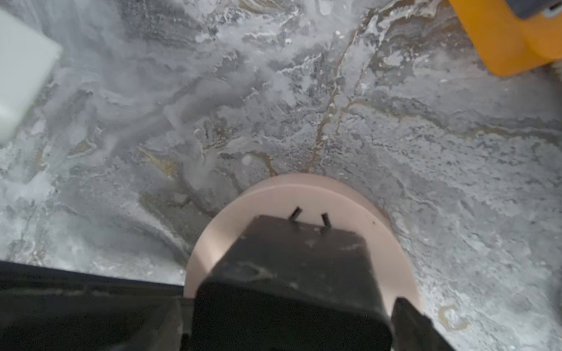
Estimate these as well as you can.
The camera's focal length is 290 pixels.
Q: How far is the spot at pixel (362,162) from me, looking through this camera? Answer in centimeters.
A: 14.1 cm
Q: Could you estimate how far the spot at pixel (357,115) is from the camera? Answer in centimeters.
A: 13.8 cm
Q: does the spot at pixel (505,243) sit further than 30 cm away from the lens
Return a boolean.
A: false
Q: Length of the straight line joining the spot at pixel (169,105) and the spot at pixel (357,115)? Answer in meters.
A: 0.096 m
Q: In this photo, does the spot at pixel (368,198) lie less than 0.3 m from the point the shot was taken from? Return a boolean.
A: true
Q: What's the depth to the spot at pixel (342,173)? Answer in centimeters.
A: 14.3 cm
